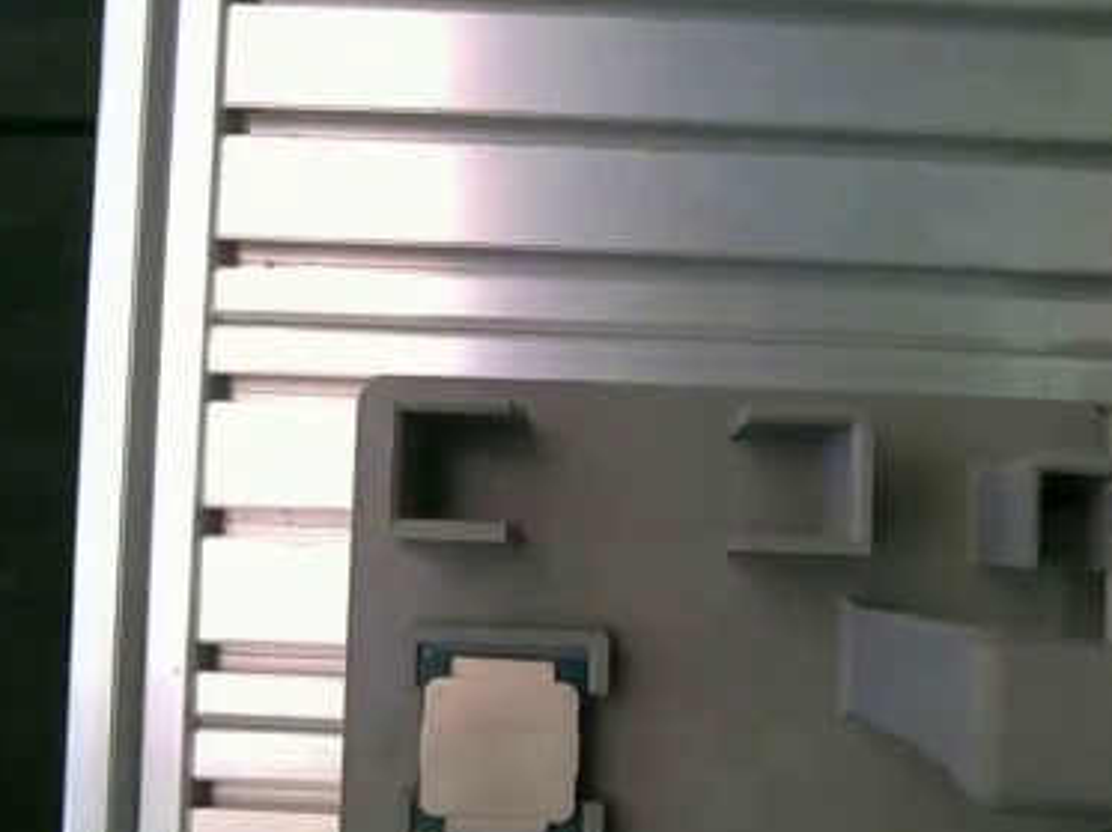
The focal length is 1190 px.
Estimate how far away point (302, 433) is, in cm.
35.1
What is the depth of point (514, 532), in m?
0.340
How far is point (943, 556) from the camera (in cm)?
34.1
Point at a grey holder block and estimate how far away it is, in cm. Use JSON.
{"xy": [1032, 720], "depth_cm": 20.0}
